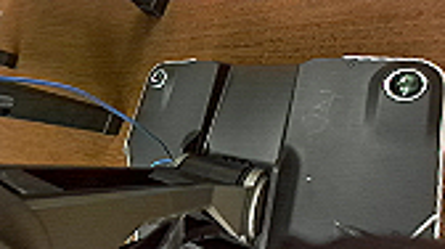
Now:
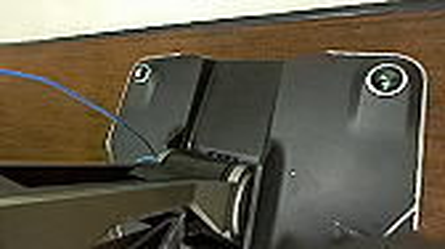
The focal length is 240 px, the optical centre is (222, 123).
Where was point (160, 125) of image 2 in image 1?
[176, 129]
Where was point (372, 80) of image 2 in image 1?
[390, 86]
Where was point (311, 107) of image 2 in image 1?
[327, 112]
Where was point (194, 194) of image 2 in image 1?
[212, 198]
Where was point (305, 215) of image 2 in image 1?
[322, 221]
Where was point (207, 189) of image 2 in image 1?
[224, 193]
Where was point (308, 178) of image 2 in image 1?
[324, 184]
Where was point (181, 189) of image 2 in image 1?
[200, 193]
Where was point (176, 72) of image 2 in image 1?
[192, 77]
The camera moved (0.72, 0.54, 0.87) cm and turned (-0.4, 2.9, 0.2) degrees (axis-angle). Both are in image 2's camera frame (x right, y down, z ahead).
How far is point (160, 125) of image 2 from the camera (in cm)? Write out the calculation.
Match in image 1: (176, 129)
Lens distortion: small
Without the rotation = (176, 129) rotated by (0.4, -2.9, -0.2) degrees = (163, 128)
Shift in x = 163 - 160 = 3 px, too small to triangulate
Depth ≈ 56.5 cm
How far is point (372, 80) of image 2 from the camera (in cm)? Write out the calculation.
Match in image 1: (390, 86)
Lens distortion: small
Without the rotation = (390, 86) rotated by (0.4, -2.9, -0.2) degrees = (373, 85)
Shift in y = 85 - 80 = 5 px, too small to triangulate
Depth ≈ 39.8 cm
